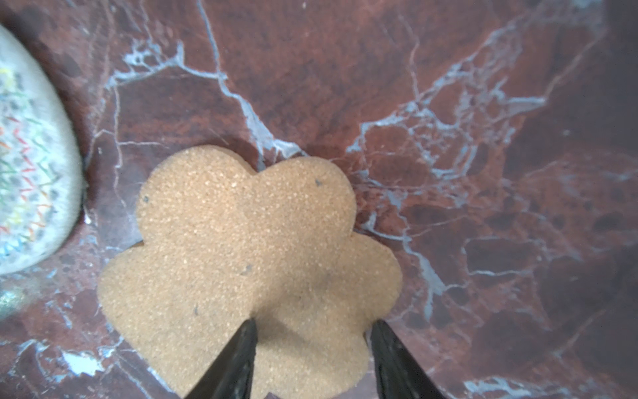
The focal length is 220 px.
The depth of the spot at pixel [505, 168] is 3.2 inches.
Relative to the camera, the flower-shaped coaster at [248, 255] sits at a depth of 3.5 inches.
Relative to the camera, the spot at pixel [417, 50] sits at a depth of 2.9 inches.
